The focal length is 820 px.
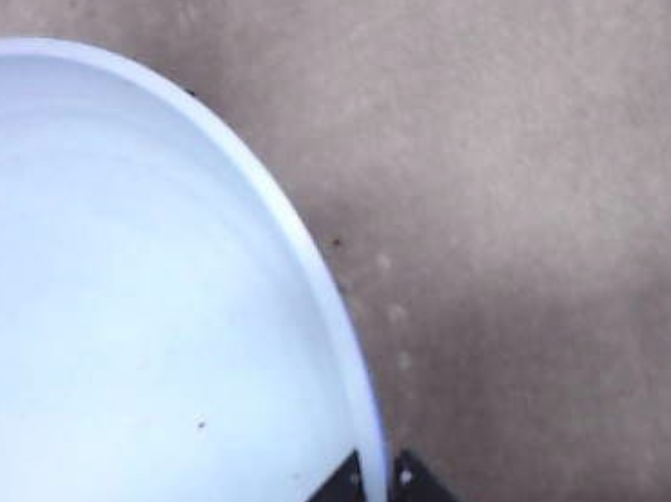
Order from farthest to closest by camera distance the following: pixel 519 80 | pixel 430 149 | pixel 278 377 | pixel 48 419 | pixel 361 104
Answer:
pixel 361 104 > pixel 430 149 > pixel 519 80 > pixel 48 419 > pixel 278 377

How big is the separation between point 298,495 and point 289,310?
0.110ft

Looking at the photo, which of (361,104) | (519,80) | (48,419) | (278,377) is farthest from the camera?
(361,104)

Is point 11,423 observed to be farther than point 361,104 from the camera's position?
No

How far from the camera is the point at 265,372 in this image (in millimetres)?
154

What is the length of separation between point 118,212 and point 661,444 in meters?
0.21

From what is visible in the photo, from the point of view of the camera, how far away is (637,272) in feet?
0.98

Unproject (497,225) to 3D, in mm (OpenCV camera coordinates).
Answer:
(68, -11, 345)

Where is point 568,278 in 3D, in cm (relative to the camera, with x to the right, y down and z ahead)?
(9.1, 1.1, 31.8)

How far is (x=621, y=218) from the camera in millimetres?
307

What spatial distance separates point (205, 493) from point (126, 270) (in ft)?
0.16

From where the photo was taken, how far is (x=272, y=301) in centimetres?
15.4

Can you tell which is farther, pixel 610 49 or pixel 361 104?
pixel 361 104

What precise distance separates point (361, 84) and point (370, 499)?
0.32 m

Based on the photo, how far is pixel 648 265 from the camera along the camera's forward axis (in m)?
0.30

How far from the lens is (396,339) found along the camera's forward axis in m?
0.37

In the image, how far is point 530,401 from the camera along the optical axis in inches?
12.60

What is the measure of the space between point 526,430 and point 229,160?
0.710 ft

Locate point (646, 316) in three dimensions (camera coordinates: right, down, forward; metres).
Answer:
(0.113, 0.024, 0.294)

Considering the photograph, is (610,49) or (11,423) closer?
(11,423)

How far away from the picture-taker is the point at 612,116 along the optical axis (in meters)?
0.32

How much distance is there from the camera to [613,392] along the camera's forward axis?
29.8 centimetres

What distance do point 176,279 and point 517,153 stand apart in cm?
21.3
